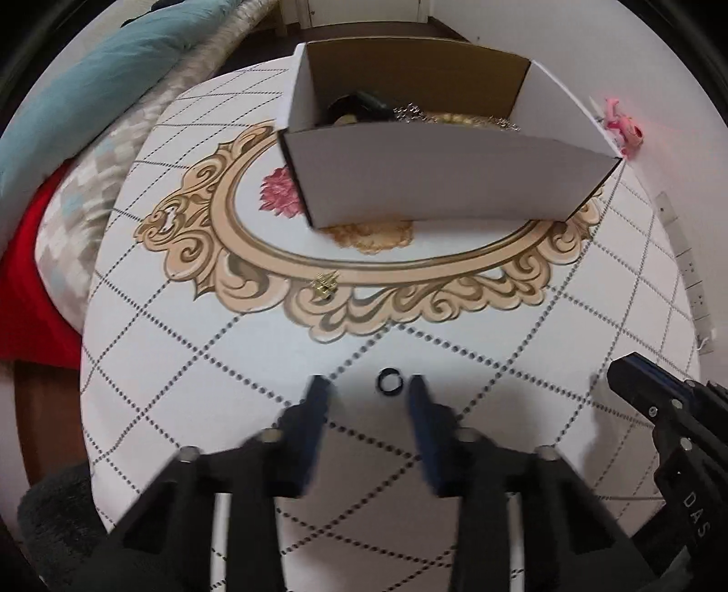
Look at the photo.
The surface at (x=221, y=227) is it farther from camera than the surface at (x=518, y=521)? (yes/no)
yes
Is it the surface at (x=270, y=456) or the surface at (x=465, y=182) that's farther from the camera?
the surface at (x=465, y=182)
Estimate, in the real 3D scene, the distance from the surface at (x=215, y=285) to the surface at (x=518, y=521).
about 21.9 cm
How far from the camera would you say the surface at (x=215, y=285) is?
about 14.5 cm
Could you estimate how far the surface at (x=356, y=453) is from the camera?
about 11.9 cm
